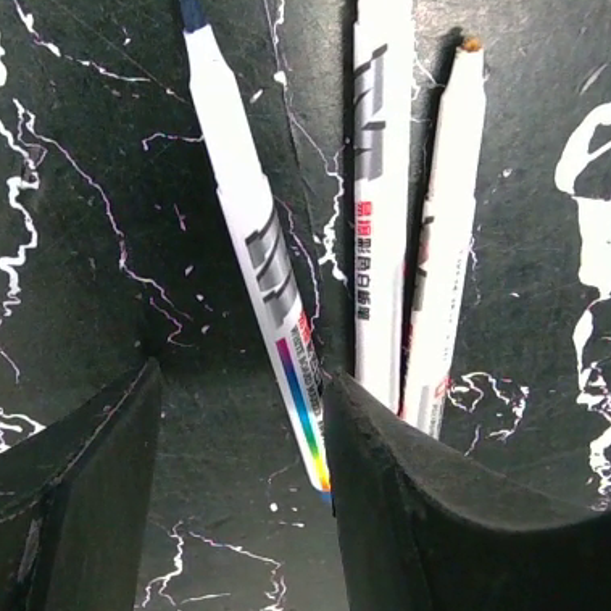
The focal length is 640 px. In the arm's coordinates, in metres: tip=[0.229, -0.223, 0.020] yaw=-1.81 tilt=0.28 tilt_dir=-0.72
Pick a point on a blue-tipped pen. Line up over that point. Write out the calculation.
Blue-tipped pen: at (250, 250)
Spot straight below the gripper: (236, 362)
Offset right in the picture ≈ 0.002 m
Offset up in the picture ≈ 0.038 m
Picture right, in the arm's axes = (cos(yaw), sin(yaw)) = (cos(-1.81), sin(-1.81)) = (-0.237, -0.972)
Picture up, in the arm's axes = (-sin(yaw), cos(yaw)) = (0.972, -0.237)
Move = offset right × picture right + offset up × picture up = 0.002 × (-0.237, -0.972) + 0.038 × (0.972, -0.237) = (0.036, -0.011) m
Goal = tip + move = (0.229, -0.223) + (0.036, -0.011) = (0.265, -0.234) m
Distance to move = √(0.036² + (-0.011)²) = 0.038 m
Already lined up (within 0.02 m)? 0.038 ≥ 0.02, so no
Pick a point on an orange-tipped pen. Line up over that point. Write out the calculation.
Orange-tipped pen: at (445, 229)
Spot straight below the gripper: (236, 362)
Offset right in the picture ≈ 0.042 m
Offset up in the picture ≈ 0.039 m
Picture right, in the arm's axes = (cos(yaw), sin(yaw)) = (cos(-1.81), sin(-1.81)) = (-0.237, -0.972)
Picture up, in the arm's axes = (-sin(yaw), cos(yaw)) = (0.972, -0.237)
Move = offset right × picture right + offset up × picture up = 0.042 × (-0.237, -0.972) + 0.039 × (0.972, -0.237) = (0.028, -0.050) m
Goal = tip + move = (0.229, -0.223) + (0.028, -0.050) = (0.257, -0.273) m
Distance to move = √(0.028² + (-0.050)²) = 0.057 m
Already lined up (within 0.02 m)? 0.057 ≥ 0.02, so no
